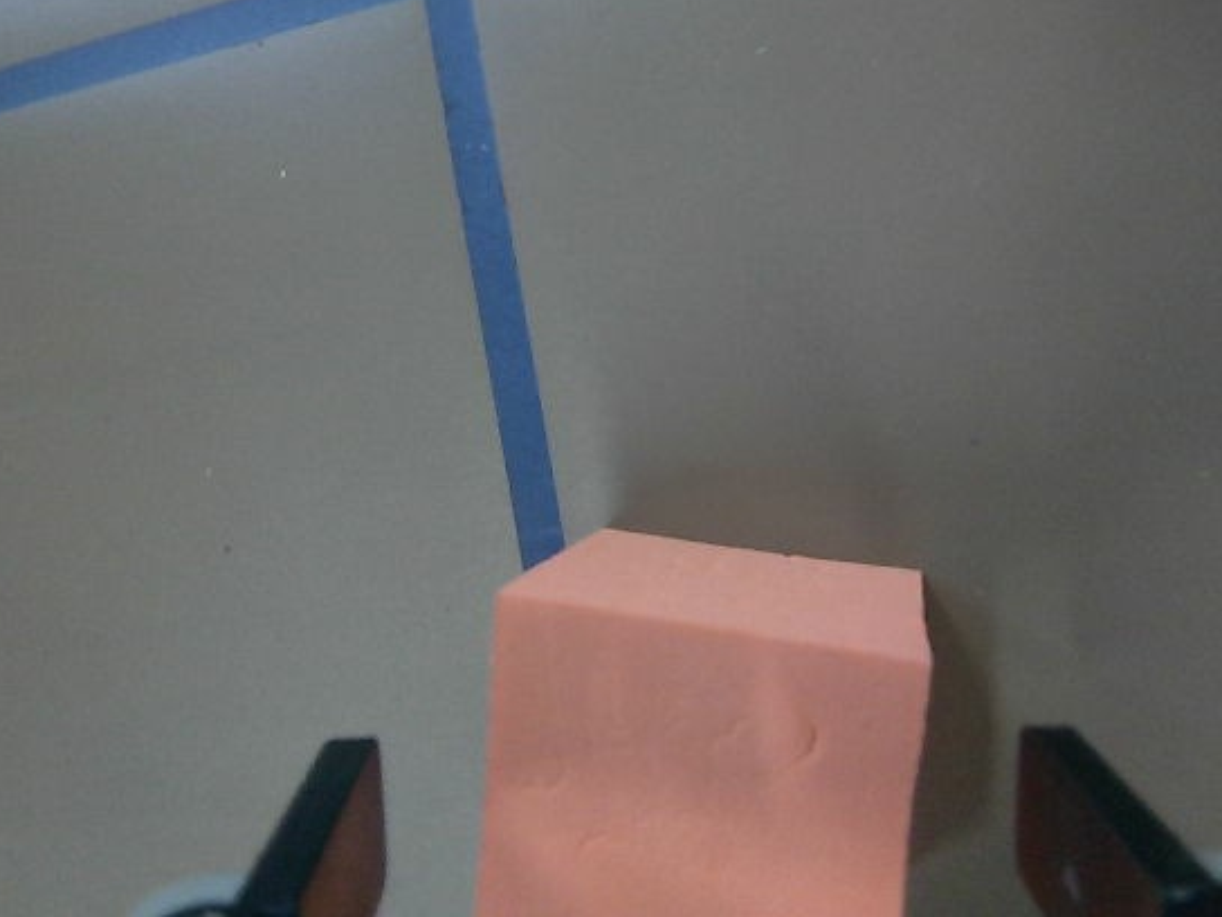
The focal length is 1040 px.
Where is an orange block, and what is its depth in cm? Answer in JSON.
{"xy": [708, 709], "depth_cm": 14.3}
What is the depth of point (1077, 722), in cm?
18.7
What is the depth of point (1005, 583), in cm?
18.9
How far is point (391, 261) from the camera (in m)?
0.22
